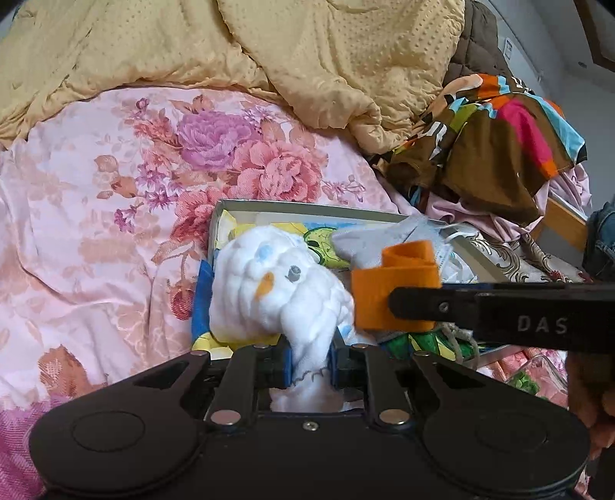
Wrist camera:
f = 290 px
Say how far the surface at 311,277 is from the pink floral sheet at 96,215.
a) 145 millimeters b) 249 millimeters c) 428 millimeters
b) 249 millimeters
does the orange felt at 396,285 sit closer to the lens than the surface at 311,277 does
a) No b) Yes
a) No
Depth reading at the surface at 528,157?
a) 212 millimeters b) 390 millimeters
b) 390 millimeters
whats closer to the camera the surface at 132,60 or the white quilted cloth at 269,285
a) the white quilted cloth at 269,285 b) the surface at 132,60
a) the white quilted cloth at 269,285
